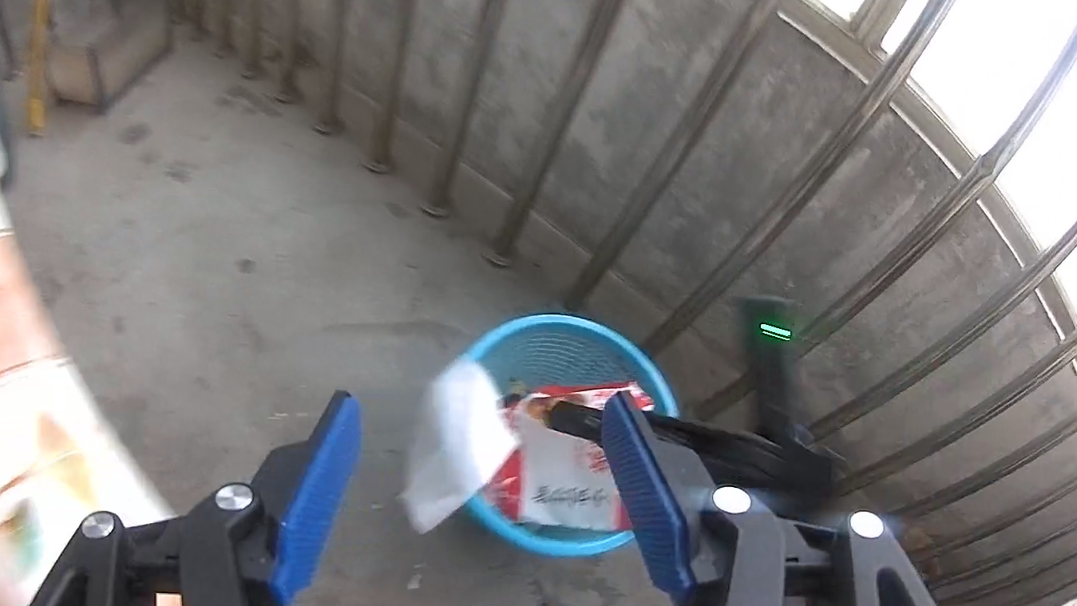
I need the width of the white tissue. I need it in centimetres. roughly 12.0 cm
